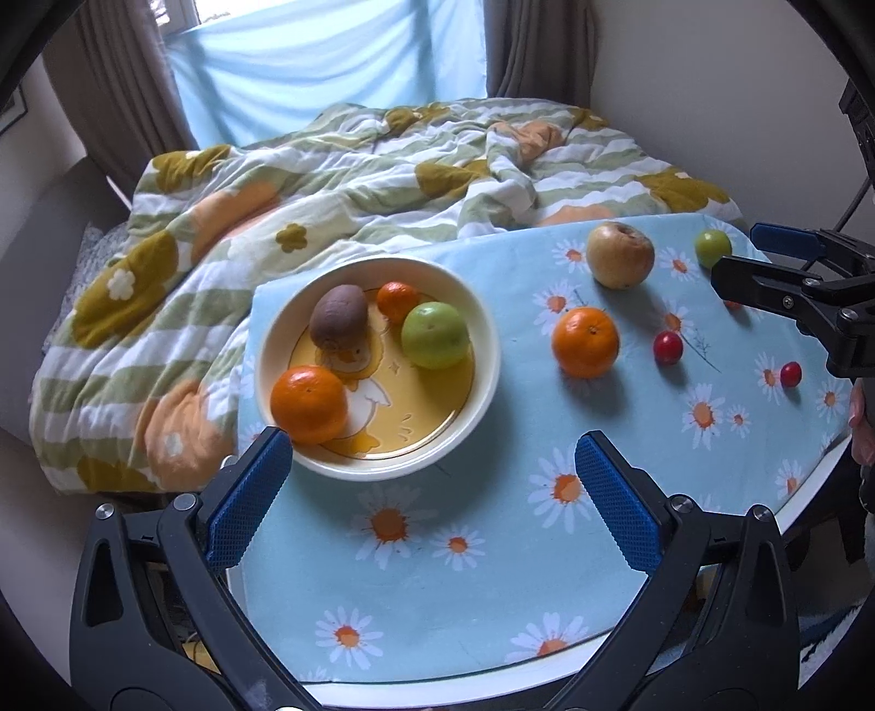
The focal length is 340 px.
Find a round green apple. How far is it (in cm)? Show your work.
Pixel: (436, 339)
Opposite edges: (401, 335), (468, 335)
Size in the image = 468 - 401 = 67 px
True size ~ 5.0 cm
Distance from the camera = focal length * true size / size in the image = 340 * 5.0 / 67 = 25.4 cm
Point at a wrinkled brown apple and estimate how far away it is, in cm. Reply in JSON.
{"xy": [621, 255], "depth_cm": 27.1}
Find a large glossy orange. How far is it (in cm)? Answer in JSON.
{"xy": [584, 342], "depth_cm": 23.8}
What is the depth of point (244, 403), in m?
0.271
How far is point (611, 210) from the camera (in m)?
0.596
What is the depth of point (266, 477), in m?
0.088
